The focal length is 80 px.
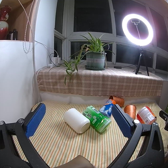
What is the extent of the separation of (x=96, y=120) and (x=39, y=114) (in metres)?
0.24

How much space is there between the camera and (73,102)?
48.9cm

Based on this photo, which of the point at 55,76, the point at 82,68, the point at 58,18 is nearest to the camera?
the point at 55,76

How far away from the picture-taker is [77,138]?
0.25 meters

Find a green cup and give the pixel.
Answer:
[96, 119]

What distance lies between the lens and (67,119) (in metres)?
0.29

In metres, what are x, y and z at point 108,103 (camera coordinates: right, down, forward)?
(0.125, 0.099, 0.375)

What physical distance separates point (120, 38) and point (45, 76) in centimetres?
115.7

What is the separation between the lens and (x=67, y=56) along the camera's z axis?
1085 millimetres

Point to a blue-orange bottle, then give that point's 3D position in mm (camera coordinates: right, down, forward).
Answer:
[108,108], at (109, 111, 335)

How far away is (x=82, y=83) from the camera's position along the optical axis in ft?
1.43

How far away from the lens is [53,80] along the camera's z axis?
44.2cm

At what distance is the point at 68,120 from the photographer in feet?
0.93

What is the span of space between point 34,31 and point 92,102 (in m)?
0.58

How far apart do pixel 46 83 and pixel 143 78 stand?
2.006 feet

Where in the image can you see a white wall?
(6, 84)

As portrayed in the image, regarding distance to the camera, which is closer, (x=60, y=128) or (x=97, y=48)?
(x=60, y=128)

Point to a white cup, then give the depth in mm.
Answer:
(77, 120), 270 mm

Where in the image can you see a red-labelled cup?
(145, 115)

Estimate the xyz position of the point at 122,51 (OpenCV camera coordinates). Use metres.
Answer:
(0.598, -0.487, 1.056)

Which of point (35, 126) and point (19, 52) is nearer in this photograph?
point (35, 126)

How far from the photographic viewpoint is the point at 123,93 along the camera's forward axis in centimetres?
43.9

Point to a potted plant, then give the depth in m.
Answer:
(95, 59), 0.483 m
